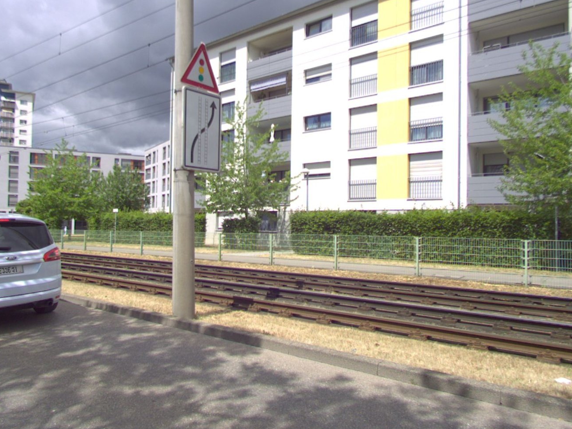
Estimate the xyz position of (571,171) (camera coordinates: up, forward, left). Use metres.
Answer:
(1.39, 15.57, -9.29)

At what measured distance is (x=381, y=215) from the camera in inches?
748

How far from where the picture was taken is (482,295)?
33.7ft

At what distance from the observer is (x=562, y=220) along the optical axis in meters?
15.4

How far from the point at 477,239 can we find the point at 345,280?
22.8ft

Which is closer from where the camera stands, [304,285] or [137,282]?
[304,285]

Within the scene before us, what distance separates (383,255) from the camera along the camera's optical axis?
18.7 m

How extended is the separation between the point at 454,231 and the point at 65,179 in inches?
1063

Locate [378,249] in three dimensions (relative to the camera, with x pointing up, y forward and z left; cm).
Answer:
(-141, 1890, -378)

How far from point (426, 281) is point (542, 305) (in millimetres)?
2988

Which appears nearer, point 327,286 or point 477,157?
point 327,286

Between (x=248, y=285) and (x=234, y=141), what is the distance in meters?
18.7

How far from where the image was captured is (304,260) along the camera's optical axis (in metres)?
17.8

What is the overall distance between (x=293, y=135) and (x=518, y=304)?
60.6 feet

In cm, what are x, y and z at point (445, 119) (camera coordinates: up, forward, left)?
(436, 2162, -742)

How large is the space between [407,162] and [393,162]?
0.74m

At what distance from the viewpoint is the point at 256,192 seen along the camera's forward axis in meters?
21.6

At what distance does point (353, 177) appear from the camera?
80.4 feet

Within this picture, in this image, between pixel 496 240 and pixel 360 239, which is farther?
pixel 360 239

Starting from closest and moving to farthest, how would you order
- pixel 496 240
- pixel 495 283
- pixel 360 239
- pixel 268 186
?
pixel 495 283 < pixel 496 240 < pixel 360 239 < pixel 268 186

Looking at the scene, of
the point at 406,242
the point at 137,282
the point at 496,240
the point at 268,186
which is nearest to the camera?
the point at 137,282

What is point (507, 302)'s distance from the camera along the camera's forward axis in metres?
9.92

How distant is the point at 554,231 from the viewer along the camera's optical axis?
51.0ft
